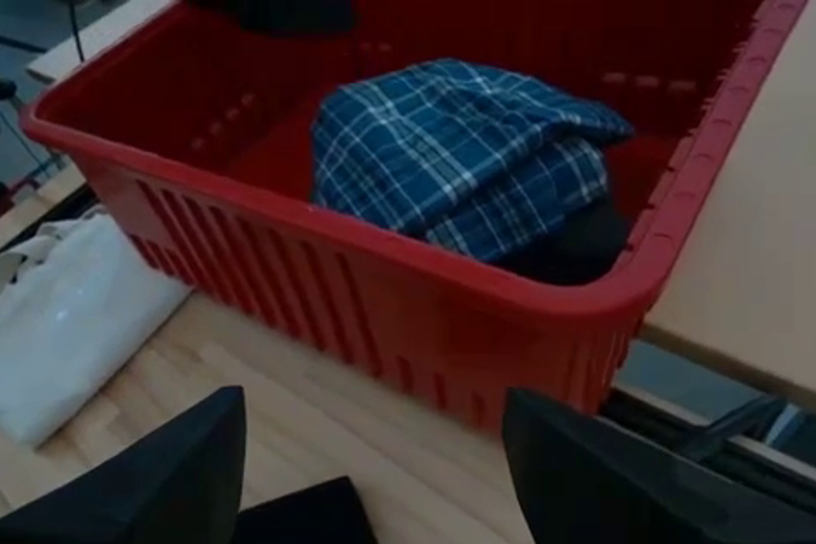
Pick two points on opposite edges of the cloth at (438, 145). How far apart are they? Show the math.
True size: about 23.6 cm
Edges: (321, 106), (596, 199)
Apparent size = sqrt((596 - 321)^2 + (199 - 106)^2) = 290 px
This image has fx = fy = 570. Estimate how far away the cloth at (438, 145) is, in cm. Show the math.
Distance from the camera = focal length * true size / apparent size = 570 * 23.6 / 290 = 46.4 cm
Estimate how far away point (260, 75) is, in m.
0.739
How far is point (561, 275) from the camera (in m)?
0.489
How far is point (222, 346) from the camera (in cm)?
61.6
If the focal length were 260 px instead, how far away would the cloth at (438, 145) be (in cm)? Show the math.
Distance from the camera = focal length * true size / apparent size = 260 * 23.6 / 290 = 21.2 cm
